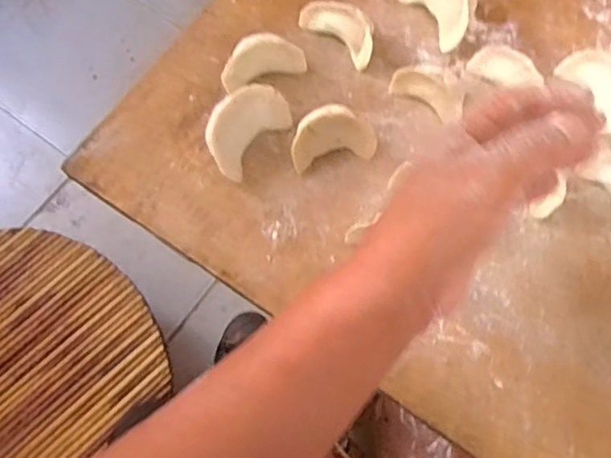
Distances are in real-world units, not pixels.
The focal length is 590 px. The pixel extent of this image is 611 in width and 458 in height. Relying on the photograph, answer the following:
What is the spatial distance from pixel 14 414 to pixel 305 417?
0.505m

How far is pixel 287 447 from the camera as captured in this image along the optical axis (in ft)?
0.963

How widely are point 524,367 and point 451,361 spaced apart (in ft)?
0.144

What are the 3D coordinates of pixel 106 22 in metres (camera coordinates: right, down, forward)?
(-0.335, -0.349, 1.001)

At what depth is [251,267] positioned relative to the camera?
38.5 cm

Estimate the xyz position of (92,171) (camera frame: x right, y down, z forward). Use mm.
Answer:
(-142, -38, 397)

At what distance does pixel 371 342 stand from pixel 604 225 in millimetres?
203

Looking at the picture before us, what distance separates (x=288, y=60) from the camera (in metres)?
0.421

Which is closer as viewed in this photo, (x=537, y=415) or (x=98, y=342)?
(x=537, y=415)

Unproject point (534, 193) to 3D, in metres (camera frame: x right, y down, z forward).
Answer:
(0.133, -0.021, 0.345)

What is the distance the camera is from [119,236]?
2.780 ft

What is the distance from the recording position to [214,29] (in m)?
0.438

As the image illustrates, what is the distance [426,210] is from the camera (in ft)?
0.873

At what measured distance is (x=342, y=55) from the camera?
16.95 inches

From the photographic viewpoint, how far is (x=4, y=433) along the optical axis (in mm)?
655

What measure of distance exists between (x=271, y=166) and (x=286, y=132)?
0.028 meters

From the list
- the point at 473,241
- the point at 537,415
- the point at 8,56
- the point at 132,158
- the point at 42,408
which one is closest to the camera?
the point at 473,241

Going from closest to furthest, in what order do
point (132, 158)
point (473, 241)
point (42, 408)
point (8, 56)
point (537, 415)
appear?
point (473, 241) < point (537, 415) < point (132, 158) < point (42, 408) < point (8, 56)

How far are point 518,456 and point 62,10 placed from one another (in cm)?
94.2

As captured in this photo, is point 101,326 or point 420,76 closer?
point 420,76

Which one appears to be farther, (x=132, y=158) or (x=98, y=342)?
(x=98, y=342)

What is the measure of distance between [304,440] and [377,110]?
9.14 inches

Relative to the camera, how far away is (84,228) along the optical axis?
0.858 m
